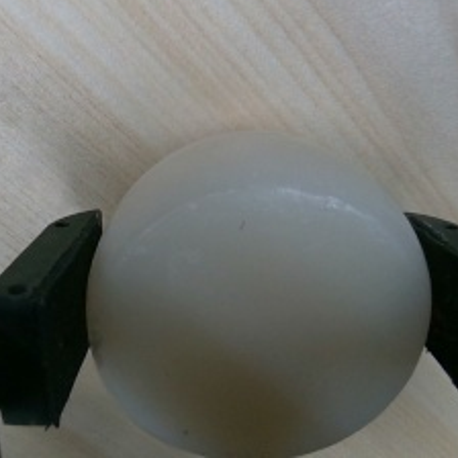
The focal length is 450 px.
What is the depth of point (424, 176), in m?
0.11
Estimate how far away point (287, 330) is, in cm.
7.7
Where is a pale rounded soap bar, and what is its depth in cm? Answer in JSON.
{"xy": [258, 299], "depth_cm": 7.5}
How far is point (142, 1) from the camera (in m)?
0.10
